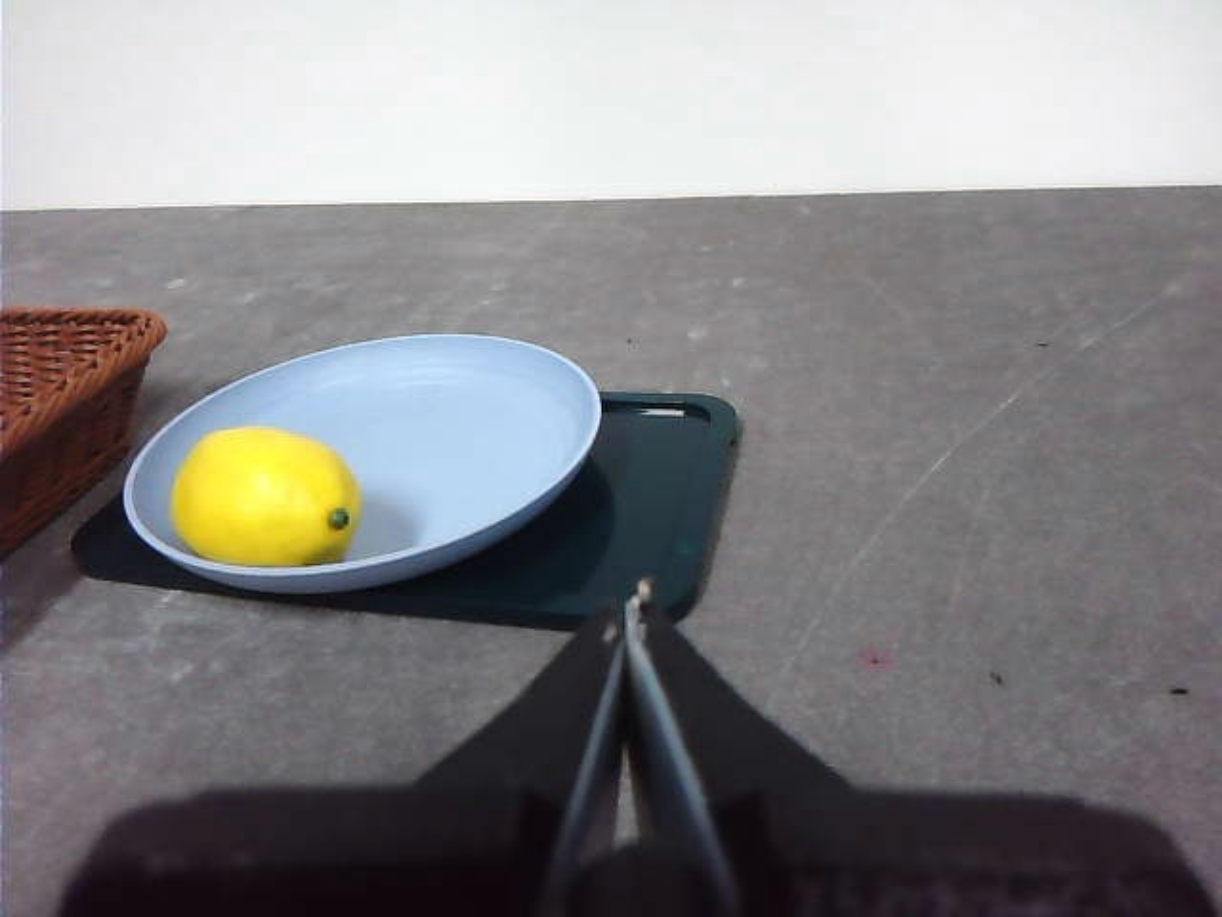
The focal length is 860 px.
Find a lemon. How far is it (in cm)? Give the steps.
Position in the image: (264, 497)
Edge pixels: (170, 496), (359, 496)
Size in pixels = 359 - 170 = 189 px
Actual size ~ 6.6 cm
Distance from the camera = focal length * actual size / size in pixels = 860 * 6.6 / 189 = 30.0 cm
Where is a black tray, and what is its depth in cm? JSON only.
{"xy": [638, 505], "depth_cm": 36.1}
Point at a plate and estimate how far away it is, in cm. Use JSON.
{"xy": [459, 432], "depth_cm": 41.2}
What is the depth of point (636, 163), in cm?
74.3
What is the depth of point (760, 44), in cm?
67.7
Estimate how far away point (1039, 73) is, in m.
0.65
